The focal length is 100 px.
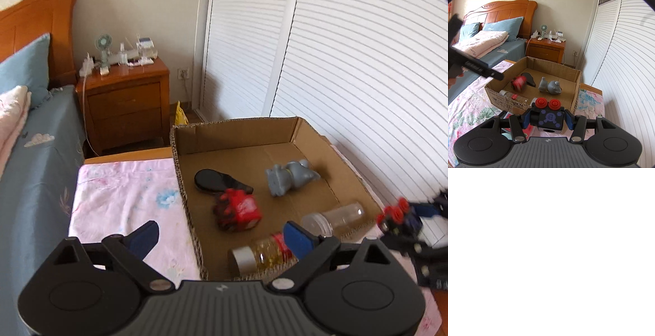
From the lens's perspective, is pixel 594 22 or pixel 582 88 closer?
pixel 582 88

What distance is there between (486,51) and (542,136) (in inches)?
36.26

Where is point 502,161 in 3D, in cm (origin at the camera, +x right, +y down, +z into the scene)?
(-2.3, 3.6, 3.4)

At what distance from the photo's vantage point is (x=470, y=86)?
1.041 ft

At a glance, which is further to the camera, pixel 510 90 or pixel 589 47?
pixel 589 47

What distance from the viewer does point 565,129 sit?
0.703ft

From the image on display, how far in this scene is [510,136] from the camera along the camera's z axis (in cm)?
20.2

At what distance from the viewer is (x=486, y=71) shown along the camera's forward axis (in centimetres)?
14.5

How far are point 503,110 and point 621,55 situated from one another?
60.2 cm

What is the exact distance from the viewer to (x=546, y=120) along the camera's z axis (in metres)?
0.12

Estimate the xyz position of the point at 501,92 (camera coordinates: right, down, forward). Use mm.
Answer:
(-135, 10, 258)

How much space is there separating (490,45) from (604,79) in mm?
1051

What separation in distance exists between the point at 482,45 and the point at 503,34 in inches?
13.02

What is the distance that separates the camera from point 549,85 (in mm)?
300

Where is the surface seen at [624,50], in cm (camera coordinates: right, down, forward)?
(39.9, -20.1, 35.3)

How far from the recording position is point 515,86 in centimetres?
29.4

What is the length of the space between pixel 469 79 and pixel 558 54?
956 millimetres

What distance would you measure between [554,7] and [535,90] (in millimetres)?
1333

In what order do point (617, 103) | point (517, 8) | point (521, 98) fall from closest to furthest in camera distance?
point (521, 98), point (617, 103), point (517, 8)

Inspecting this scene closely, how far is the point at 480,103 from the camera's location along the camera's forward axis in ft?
0.90

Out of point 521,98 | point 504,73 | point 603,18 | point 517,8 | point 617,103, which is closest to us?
point 521,98

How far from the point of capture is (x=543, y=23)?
117.9 cm

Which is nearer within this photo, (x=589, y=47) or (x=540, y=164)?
(x=540, y=164)
